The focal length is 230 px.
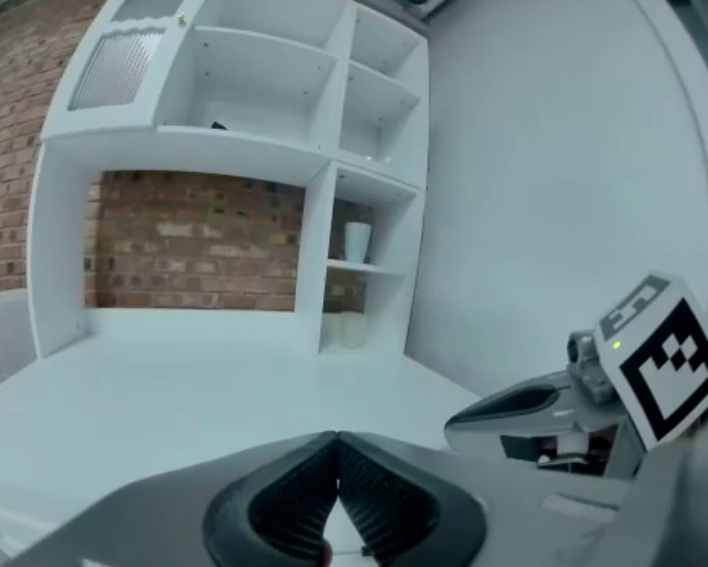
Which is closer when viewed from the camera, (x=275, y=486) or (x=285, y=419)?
(x=275, y=486)

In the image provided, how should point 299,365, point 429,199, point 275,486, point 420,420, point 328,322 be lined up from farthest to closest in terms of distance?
point 429,199 > point 328,322 > point 299,365 > point 420,420 > point 275,486

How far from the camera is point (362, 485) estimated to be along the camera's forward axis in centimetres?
7.2

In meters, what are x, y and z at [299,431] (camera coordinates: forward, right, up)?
(0.276, -0.076, -0.207)

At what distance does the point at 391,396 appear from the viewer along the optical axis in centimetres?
41.9

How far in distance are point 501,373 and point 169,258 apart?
118.8 cm

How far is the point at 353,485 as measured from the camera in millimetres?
77

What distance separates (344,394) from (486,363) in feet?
2.052

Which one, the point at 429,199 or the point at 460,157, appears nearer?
the point at 460,157

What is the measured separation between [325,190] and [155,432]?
583 mm

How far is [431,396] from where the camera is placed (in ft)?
1.435

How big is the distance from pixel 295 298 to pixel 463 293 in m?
0.661

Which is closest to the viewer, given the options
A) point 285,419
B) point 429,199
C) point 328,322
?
point 285,419

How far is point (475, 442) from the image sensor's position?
126mm

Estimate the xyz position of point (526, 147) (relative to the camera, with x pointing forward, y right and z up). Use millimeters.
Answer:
(672, 598, 497)

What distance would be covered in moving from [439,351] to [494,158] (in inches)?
32.27

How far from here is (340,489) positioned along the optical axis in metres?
0.083

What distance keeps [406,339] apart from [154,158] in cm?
121.7

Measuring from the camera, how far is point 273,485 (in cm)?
5.2

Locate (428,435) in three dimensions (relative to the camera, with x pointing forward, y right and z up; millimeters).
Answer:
(302, 120, -234)

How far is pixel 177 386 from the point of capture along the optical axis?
0.321m

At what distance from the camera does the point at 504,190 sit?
75.4cm
